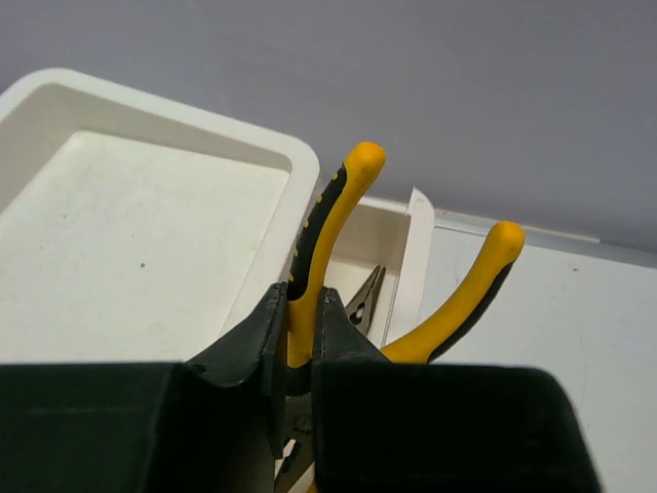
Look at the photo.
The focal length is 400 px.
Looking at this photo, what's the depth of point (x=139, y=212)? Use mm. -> about 231 mm
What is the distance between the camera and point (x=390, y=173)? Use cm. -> about 49.7 cm
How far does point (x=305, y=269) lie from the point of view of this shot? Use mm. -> about 133 mm
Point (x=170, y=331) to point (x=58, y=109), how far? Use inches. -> about 6.8 in
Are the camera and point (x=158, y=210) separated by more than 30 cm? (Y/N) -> N
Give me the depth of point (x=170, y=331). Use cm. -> about 19.2 cm
